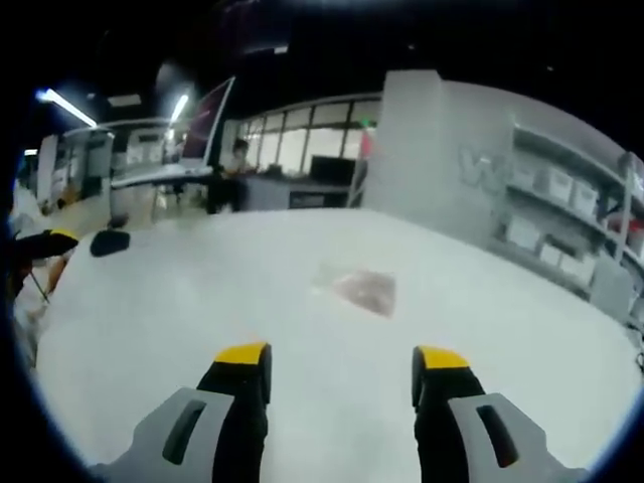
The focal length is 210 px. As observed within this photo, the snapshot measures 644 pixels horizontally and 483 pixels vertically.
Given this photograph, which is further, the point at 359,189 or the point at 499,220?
the point at 359,189

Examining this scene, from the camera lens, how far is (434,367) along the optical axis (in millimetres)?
79

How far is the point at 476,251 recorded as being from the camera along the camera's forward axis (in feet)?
2.48

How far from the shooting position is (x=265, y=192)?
2.24m

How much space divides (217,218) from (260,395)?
1.793 ft

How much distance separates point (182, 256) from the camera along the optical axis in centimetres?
29.1

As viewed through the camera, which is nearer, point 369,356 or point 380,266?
point 369,356

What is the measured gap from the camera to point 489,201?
86.40 inches

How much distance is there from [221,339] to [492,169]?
3.25 meters

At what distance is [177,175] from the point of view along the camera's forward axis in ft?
1.21

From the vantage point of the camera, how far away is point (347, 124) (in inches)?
138.05

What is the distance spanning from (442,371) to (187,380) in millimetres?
180

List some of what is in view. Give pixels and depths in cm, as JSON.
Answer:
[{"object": "bag", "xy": [357, 289], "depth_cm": 30.6}]

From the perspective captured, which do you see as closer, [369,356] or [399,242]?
[369,356]

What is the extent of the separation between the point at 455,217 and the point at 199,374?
3072 mm

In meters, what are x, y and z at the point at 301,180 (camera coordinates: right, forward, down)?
(-0.413, 2.407, -0.797)

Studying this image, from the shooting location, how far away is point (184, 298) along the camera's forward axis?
0.20m

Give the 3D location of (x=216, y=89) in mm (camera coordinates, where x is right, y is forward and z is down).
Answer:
(-344, 410, -458)
